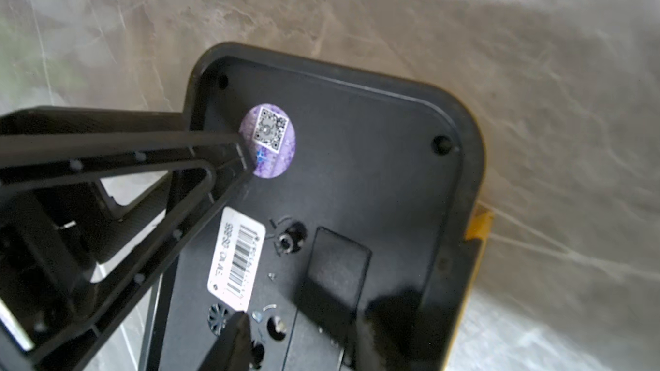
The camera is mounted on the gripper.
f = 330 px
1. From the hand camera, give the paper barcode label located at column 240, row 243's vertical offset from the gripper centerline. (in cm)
up by 0.7 cm
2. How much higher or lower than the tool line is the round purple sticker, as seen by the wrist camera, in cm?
up by 4.2 cm
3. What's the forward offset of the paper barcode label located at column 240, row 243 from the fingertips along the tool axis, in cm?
approx. 2.6 cm
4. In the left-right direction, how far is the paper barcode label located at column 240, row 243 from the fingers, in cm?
left by 2.2 cm
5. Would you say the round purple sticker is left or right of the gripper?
left
